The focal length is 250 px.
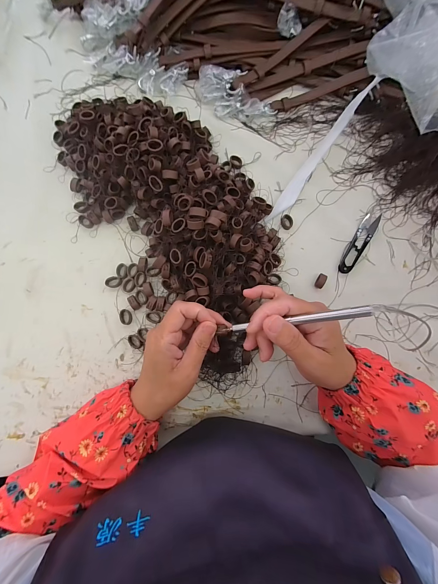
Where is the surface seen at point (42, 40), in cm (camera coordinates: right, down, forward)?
(-29.1, -41.6, 40.8)

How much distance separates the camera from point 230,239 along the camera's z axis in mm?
321

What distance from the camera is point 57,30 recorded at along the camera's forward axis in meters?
0.412

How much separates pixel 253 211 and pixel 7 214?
1.202 feet

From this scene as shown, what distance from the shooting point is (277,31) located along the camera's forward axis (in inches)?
14.83

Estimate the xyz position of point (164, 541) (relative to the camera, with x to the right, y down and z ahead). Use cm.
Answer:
(-4.0, 18.4, 18.2)

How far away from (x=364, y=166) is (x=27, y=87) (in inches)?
21.33

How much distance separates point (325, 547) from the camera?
0.177 meters

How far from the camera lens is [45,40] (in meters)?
0.408

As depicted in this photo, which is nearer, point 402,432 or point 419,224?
point 402,432

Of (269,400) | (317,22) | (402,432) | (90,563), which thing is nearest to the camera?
(90,563)

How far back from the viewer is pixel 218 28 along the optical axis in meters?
0.386

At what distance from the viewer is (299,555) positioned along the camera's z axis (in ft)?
0.559

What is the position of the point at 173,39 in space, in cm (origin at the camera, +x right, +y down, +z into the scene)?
(-7.0, -38.9, 38.1)

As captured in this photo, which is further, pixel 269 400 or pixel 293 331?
pixel 269 400

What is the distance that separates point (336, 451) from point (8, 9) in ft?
2.657

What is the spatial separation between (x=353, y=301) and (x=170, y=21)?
0.493 meters

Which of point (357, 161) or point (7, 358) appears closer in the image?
point (7, 358)

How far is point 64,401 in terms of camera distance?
1.072ft

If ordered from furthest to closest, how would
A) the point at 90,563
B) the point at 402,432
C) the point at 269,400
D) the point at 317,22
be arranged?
the point at 317,22
the point at 269,400
the point at 402,432
the point at 90,563

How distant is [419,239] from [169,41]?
47.7cm

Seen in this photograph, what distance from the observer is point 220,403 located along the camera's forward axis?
32.9cm

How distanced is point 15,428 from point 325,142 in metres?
0.579
